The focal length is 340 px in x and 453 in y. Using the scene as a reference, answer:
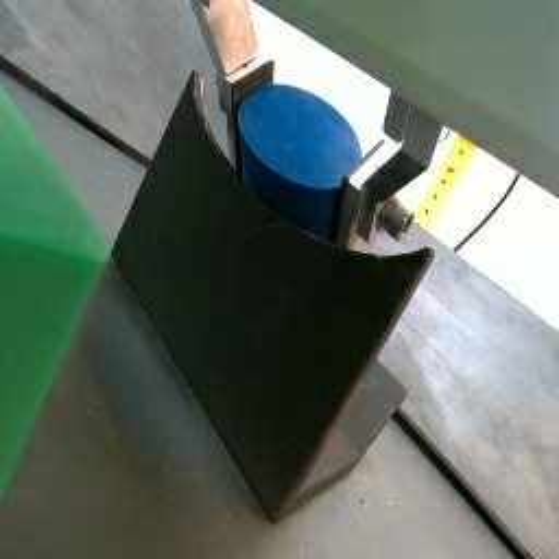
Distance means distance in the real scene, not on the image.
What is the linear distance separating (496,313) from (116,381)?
388 mm

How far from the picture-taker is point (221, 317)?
12.4 cm

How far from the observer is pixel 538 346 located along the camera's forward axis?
13.45 inches

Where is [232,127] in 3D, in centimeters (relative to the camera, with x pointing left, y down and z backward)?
(1.6, -4.6, -13.5)

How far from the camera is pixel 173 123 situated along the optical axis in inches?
6.01

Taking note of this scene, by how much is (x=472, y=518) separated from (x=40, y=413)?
0.276m

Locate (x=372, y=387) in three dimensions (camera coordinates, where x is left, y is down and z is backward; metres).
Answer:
(-0.053, 0.043, -0.183)

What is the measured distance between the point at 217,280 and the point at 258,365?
3.0 cm

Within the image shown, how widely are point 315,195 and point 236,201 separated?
1.22 inches

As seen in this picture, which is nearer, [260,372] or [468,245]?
[260,372]

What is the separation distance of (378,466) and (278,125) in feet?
0.497

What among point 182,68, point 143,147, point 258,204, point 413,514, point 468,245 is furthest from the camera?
point 468,245

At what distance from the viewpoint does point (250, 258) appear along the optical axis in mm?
121

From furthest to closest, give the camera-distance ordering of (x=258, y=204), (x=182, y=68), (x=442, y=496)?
(x=182, y=68), (x=442, y=496), (x=258, y=204)

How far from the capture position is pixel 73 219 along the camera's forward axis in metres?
0.164

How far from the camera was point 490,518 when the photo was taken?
256 mm

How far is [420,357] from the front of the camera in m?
0.326

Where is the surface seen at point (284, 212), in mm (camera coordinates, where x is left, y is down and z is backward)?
(-4, -18, -117)

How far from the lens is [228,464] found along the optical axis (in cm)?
10.8

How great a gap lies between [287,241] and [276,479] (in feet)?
0.185

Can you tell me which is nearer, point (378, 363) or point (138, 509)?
point (138, 509)

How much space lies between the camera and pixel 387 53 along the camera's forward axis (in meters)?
0.074

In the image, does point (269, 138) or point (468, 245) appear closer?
point (269, 138)
